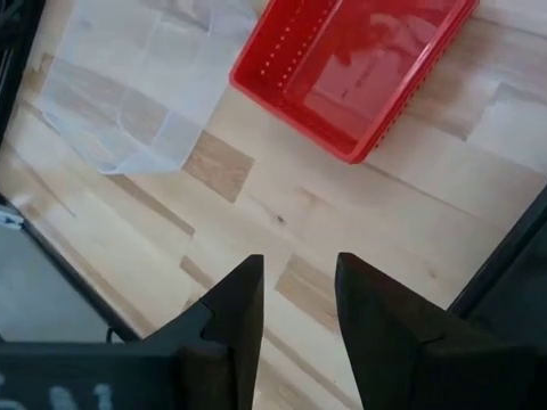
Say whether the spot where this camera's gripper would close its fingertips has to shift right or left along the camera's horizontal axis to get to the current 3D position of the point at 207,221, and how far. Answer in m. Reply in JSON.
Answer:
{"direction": "left", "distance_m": 0.074}

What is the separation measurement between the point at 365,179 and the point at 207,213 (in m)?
0.162

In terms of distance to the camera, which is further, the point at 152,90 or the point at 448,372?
the point at 152,90

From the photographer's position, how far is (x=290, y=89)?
32.2 cm

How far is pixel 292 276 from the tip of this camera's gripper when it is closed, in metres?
0.227

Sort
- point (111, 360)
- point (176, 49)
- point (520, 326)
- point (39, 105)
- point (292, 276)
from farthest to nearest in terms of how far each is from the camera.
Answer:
point (39, 105), point (176, 49), point (292, 276), point (520, 326), point (111, 360)

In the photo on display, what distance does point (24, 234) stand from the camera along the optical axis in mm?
536

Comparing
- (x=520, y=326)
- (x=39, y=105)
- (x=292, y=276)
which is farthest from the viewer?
(x=39, y=105)

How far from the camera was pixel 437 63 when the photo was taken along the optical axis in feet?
0.923

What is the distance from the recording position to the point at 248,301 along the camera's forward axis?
7.3 centimetres

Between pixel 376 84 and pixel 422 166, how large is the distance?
0.241 feet

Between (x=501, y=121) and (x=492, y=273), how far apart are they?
116 mm

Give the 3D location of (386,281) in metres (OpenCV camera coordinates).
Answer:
(0.026, 0.018, 0.085)

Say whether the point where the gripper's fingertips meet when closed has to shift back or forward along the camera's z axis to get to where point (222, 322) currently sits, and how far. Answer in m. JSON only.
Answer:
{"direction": "back", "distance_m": 0.045}

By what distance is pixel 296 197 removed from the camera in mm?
331

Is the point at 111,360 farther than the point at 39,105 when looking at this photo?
No

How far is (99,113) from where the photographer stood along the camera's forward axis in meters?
0.462

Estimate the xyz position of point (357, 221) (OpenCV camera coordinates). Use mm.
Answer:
(69, 14, 306)

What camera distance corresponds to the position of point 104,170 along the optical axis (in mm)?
454

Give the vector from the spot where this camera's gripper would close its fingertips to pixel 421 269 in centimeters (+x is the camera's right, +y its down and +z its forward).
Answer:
(10.5, 3.0, 17.3)

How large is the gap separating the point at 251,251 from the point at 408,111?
0.183 metres

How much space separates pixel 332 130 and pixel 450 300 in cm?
15.6

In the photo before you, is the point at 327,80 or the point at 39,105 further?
the point at 39,105

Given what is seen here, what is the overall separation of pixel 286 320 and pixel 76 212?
32.4 cm

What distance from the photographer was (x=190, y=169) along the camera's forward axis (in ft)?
1.273

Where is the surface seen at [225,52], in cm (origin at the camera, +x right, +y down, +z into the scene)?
(-5.0, -15.5, 37.3)

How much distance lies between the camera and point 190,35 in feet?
1.294
